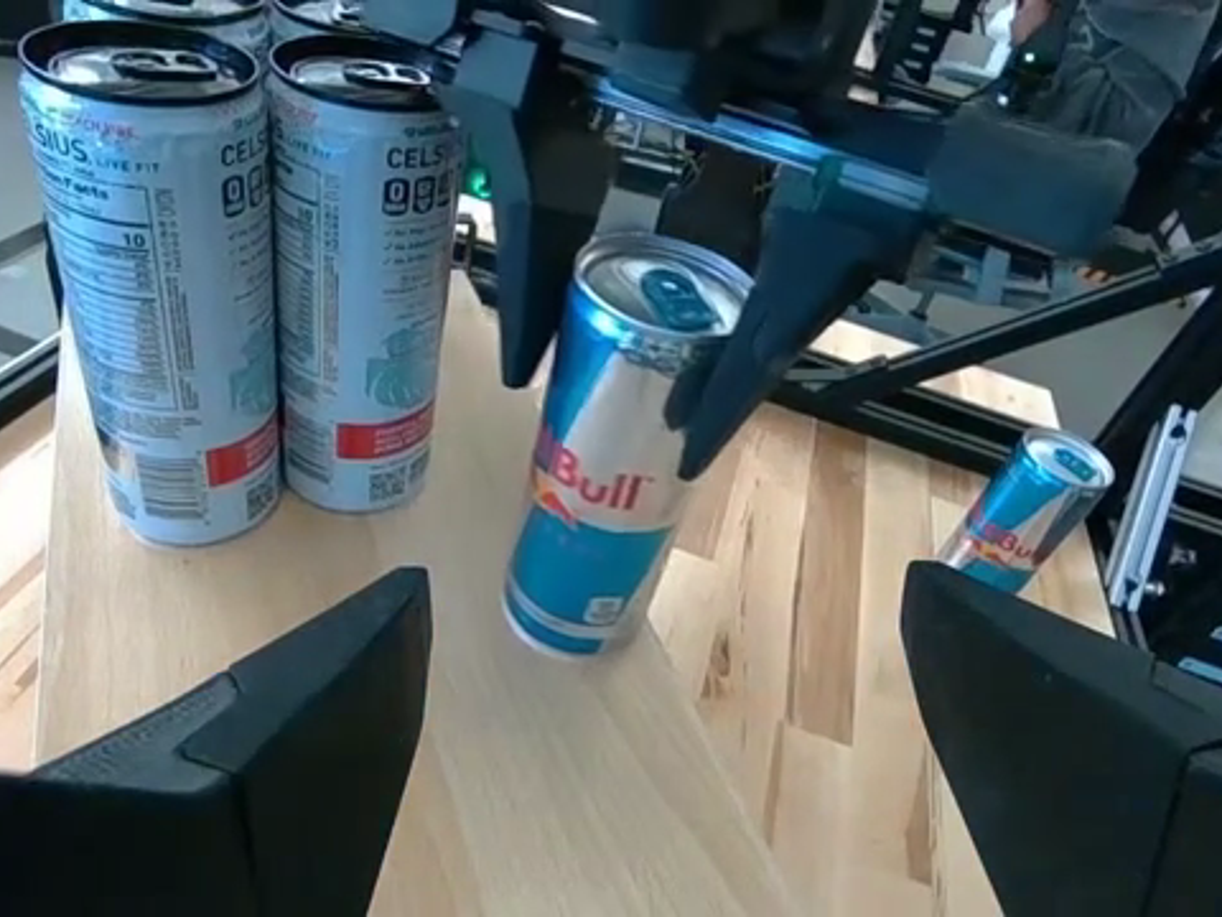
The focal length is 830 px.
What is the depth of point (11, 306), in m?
1.908
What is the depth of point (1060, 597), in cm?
58.7
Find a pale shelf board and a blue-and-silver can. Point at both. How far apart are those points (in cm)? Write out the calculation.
Pale shelf board: pixel (253, 592), depth: about 28.0 cm
Blue-and-silver can: pixel (602, 485), depth: about 23.6 cm
Offset in the image plane: about 12.4 cm
Depth offset = 28.0 - 23.6 = 4.4 cm
Distance = sqrt(offset in the image plane^2 + depth offset^2) = sqrt(12.4^2 + 4.4^2) = 13.2 cm
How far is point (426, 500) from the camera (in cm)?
33.1
